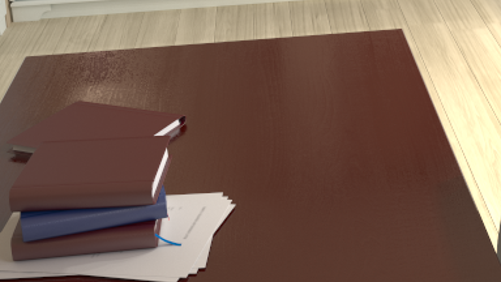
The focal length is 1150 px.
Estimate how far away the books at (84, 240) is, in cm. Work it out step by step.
Edge pixels: (11, 243), (157, 240)
True size ≈ 19.9 cm
Size in the image = √((157 − 11)² + (243 − 240)²) = 146 px
Depth = focal length × true size ÷ size in the image = 1150 × 19.9 ÷ 146 = 156.7 cm
